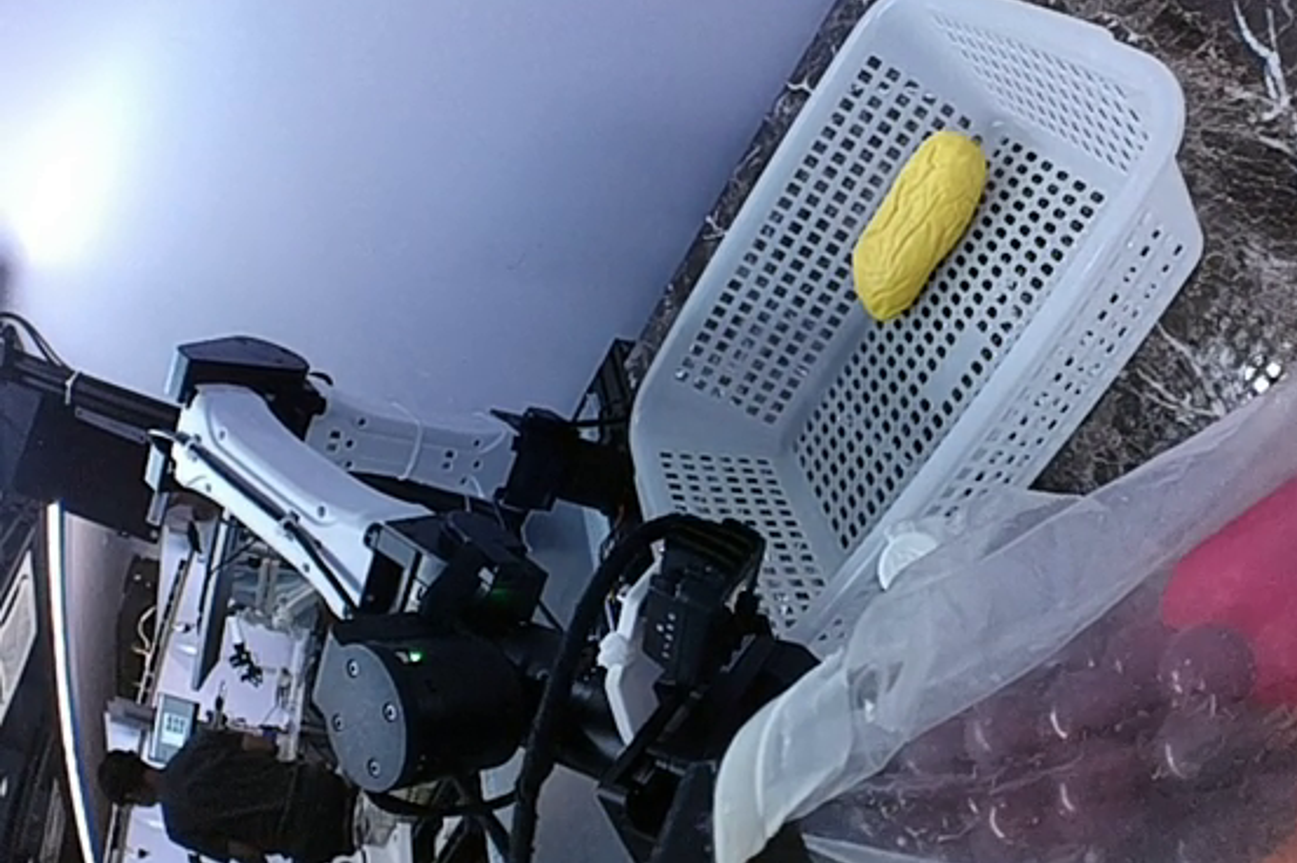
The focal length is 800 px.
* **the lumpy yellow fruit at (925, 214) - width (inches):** 2
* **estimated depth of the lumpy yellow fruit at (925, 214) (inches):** 17
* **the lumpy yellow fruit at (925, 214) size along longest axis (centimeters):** 12
